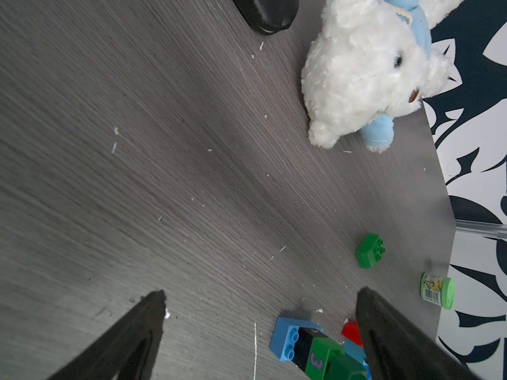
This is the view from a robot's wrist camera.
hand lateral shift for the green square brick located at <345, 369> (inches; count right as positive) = 3.0
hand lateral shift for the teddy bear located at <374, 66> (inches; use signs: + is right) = 4.0
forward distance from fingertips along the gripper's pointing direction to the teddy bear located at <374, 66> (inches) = 5.7
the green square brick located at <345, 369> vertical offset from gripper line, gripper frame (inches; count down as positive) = 5.3
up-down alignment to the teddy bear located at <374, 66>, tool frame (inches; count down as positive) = -3.5
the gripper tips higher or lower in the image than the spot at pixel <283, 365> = higher
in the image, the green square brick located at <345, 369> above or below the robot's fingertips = below
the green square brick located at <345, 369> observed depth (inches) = 7.4
